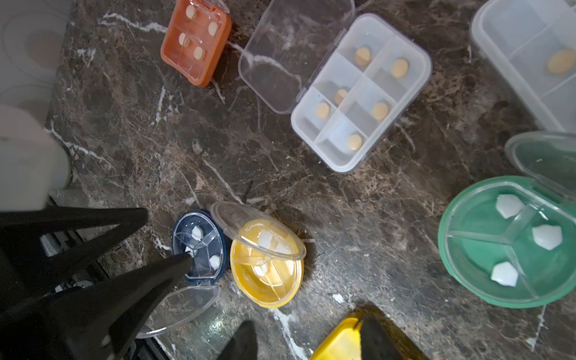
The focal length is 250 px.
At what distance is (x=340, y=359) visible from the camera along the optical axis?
0.602 ft

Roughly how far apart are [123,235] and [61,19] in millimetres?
429

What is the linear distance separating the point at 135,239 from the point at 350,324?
0.942 feet

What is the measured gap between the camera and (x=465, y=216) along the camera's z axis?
0.152 m

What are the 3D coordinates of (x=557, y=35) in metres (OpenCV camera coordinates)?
(0.151, -0.075, 0.128)

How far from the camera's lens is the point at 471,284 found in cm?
14.4

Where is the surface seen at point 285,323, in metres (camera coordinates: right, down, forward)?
(-0.002, 0.128, 0.230)

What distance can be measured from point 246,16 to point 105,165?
0.267 meters

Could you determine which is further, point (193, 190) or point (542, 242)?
point (193, 190)

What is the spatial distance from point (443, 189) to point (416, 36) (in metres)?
0.103

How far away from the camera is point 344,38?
0.592 feet

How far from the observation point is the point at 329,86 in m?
0.191

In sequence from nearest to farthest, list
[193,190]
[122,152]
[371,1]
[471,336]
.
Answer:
1. [471,336]
2. [371,1]
3. [193,190]
4. [122,152]

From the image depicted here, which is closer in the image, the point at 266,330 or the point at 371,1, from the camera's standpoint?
the point at 371,1

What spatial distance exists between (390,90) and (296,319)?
0.656 feet

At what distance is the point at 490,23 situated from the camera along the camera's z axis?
0.141 meters

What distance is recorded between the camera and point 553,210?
128mm

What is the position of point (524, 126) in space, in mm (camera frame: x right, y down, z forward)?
(149, -31, 144)

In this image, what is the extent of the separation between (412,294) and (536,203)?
0.317ft

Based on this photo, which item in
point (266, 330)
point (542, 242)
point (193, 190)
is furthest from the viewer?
point (193, 190)

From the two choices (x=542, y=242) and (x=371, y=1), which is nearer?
(x=542, y=242)

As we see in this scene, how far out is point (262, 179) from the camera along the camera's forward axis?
9.30 inches

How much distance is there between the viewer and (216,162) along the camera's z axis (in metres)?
0.262
